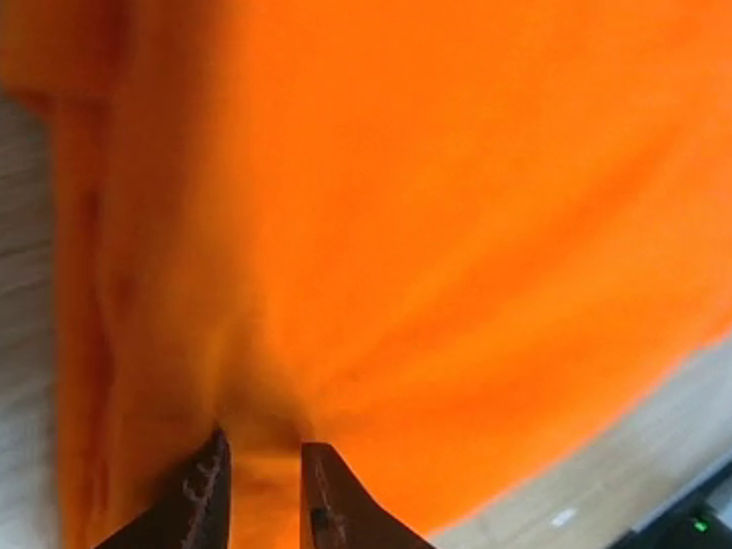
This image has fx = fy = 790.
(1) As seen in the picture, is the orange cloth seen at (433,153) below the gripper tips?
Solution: no
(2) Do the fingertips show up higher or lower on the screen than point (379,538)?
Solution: higher
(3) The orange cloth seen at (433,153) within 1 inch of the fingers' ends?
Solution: no
